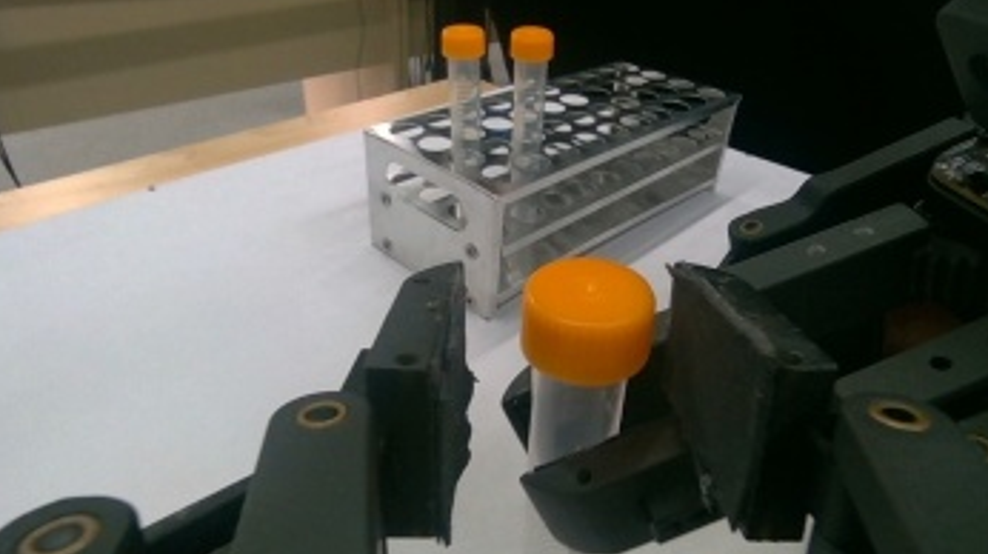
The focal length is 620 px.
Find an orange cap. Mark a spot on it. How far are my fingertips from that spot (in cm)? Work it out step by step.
Where the fingertips would meet: at (559, 315), depth ≈ 11.2 cm
Orange cap: at (586, 298), depth ≈ 9.6 cm
Ahead = object depth - fingertip depth = 9.6 - 11.2 = -1.6 cm
Right of the fingertips ≈ 0.3 cm
Down from the fingertips ≈ -0.3 cm
Straight-line distance = sqrt(ahead^2 + right^2 + down^2) = sqrt((-1.6)^2 + 0.3^2 + (-0.3)^2) = 1.7 cm
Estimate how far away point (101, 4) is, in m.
1.286
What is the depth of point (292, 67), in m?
1.619
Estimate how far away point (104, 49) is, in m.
1.325
